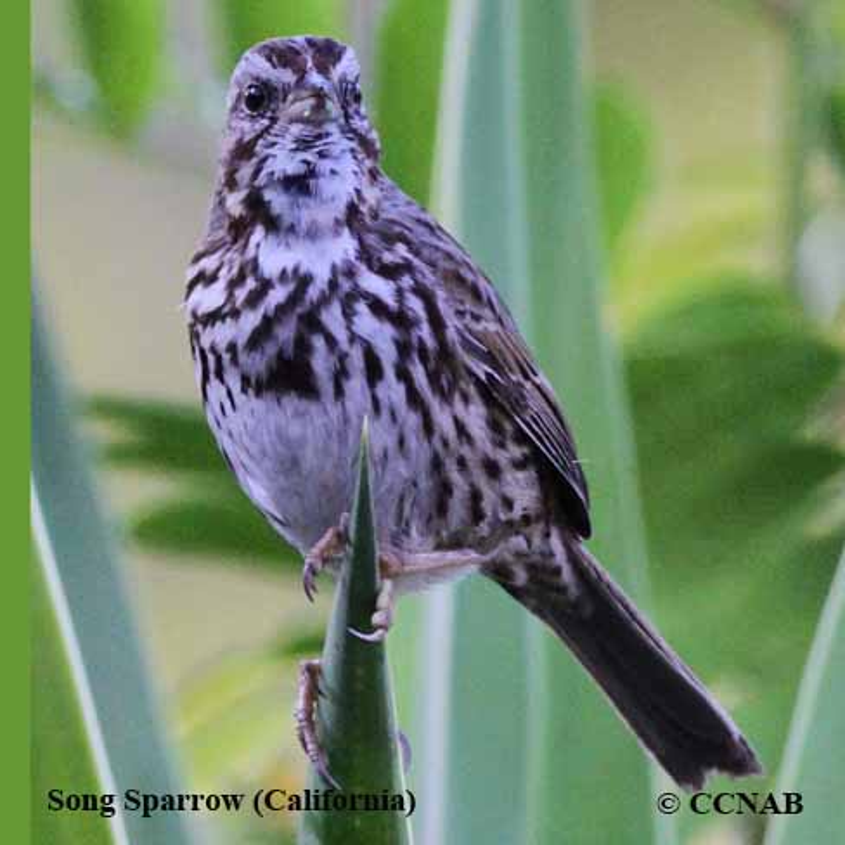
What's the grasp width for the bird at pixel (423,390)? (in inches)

about 2.1 in

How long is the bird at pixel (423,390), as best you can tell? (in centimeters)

about 14.0 cm

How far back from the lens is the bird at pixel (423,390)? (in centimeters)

about 44.8 cm

